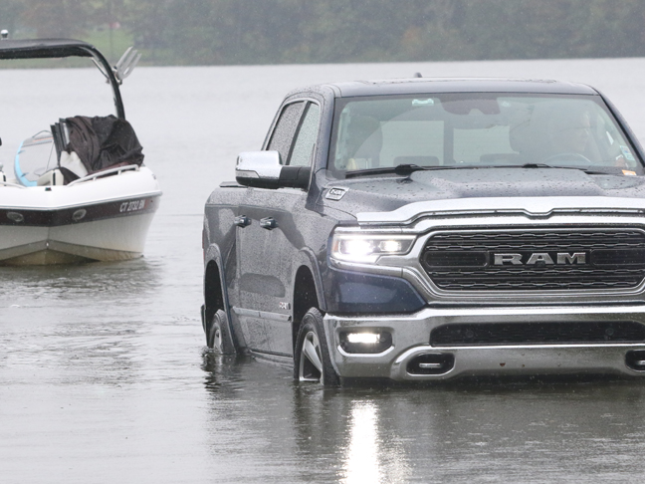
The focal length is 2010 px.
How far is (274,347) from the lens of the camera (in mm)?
11286

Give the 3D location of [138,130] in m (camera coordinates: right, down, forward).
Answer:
(-7.23, -4.37, 78.81)

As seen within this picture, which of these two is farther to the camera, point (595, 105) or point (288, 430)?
point (595, 105)

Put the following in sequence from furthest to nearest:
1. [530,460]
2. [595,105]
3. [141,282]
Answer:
1. [141,282]
2. [595,105]
3. [530,460]

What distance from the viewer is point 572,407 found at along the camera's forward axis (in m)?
9.82

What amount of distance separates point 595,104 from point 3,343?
17.7 feet

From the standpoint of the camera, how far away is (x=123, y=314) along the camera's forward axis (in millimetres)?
17049

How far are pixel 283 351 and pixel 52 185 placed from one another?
39.3 ft

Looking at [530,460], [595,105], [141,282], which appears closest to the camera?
[530,460]

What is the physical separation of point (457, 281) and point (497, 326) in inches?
11.3

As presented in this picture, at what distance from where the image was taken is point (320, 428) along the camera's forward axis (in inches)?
370

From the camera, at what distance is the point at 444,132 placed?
10839mm

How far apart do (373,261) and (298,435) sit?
39.4 inches

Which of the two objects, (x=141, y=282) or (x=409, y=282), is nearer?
(x=409, y=282)

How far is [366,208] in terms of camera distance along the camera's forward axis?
9.87 m

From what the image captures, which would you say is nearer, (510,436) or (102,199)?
(510,436)

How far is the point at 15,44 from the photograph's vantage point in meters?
22.8

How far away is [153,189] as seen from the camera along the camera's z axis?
23.4 meters

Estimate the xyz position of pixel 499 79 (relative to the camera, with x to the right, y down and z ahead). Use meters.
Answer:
(0.99, -0.92, 11.33)

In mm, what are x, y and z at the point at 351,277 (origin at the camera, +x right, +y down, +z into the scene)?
(142, 171, 9736)

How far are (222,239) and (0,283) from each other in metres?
8.92

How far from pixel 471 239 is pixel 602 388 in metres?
1.28

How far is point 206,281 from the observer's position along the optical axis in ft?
41.5
